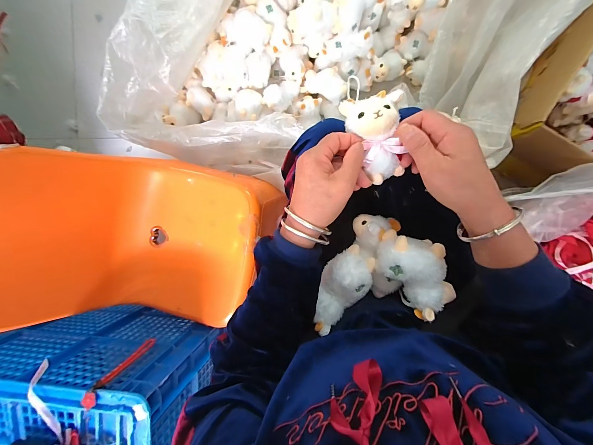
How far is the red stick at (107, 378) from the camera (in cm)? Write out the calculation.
Edges: (150, 338), (82, 407)
Physical size ≈ 16.2 cm
Size in the image = sqrt((150 - 82)^2 + (407 - 338)^2) = 97 px
Focal length ≈ 270 px
Distance from the camera = focal length * physical size / size in the image = 270 * 16.2 / 97 = 45.1 cm
